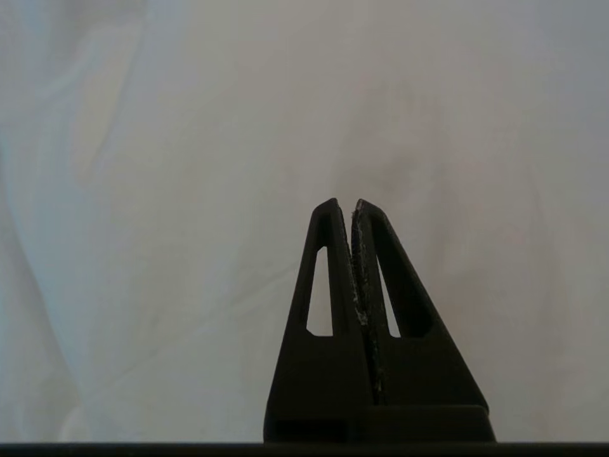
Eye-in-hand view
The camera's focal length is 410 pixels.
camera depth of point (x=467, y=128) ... 237 millimetres
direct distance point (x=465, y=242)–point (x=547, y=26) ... 130 millimetres
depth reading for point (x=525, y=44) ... 226 millimetres
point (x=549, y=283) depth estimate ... 221 millimetres
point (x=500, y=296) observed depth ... 231 millimetres
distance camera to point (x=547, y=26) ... 222 millimetres
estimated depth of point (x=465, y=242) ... 232 millimetres
